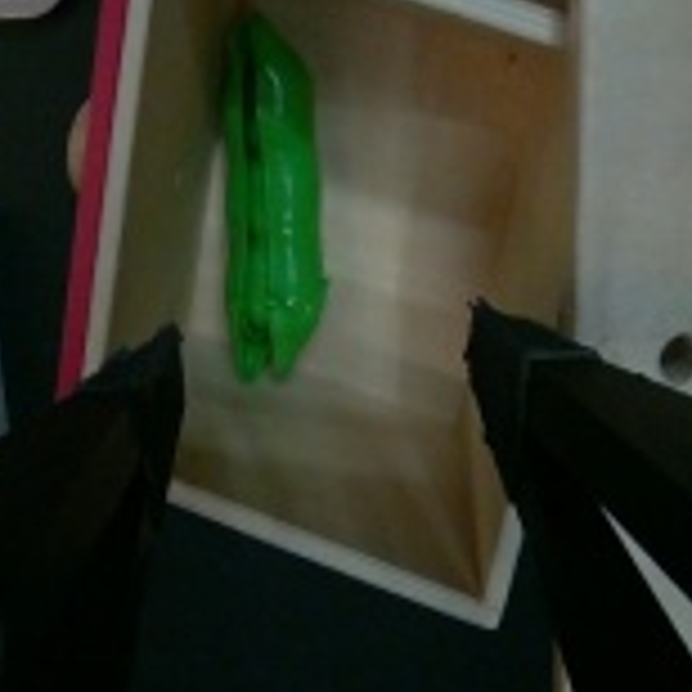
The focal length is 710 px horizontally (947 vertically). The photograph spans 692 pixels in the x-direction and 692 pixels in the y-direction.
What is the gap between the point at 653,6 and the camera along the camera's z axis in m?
0.139

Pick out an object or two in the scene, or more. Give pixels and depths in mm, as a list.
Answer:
- pea (267,190): 233 mm

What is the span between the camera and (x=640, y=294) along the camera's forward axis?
0.150 metres

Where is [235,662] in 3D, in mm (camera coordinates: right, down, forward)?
(-45, 96, 290)

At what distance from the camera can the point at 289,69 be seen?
0.228 metres

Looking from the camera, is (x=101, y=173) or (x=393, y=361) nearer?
(x=101, y=173)

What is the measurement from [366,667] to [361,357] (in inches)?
3.82

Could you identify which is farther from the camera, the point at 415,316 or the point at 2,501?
the point at 415,316

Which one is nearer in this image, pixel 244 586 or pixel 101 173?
pixel 101 173

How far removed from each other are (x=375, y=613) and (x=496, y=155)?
0.460 feet

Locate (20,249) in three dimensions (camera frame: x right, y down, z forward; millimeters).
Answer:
(-123, -27, 256)

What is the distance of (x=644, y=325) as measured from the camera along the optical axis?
152 mm

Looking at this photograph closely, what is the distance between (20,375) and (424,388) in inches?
6.12

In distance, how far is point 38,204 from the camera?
0.830ft

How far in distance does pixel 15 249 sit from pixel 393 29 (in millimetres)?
152

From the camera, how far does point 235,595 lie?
0.285 m

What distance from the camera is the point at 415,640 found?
28.8 centimetres

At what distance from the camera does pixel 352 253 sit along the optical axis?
0.256m
